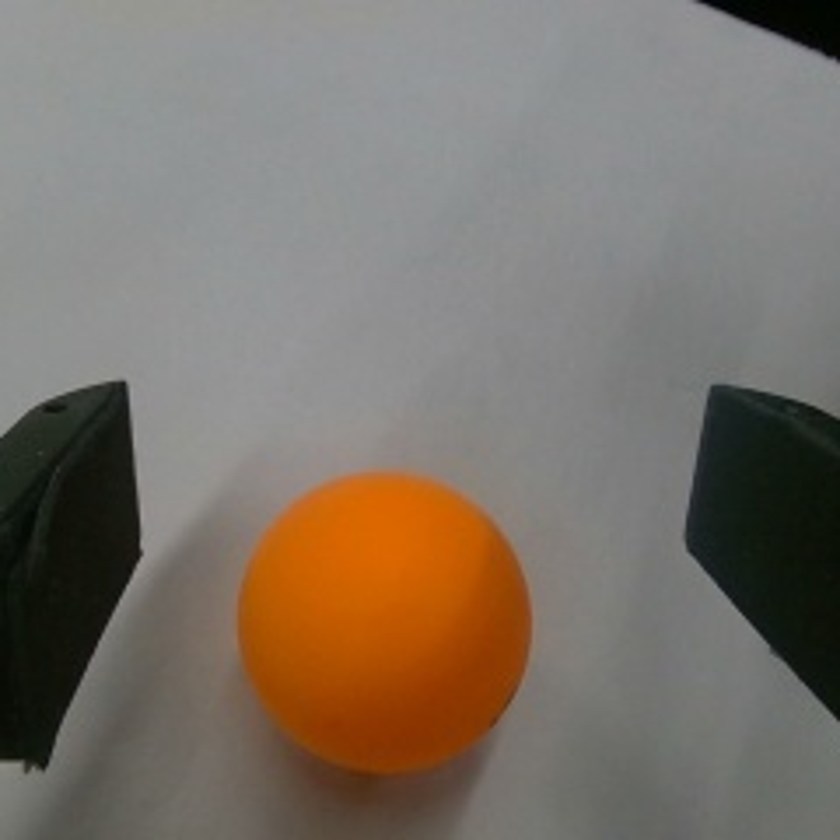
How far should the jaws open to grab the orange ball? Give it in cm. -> 3.9
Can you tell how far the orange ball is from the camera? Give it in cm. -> 9.1
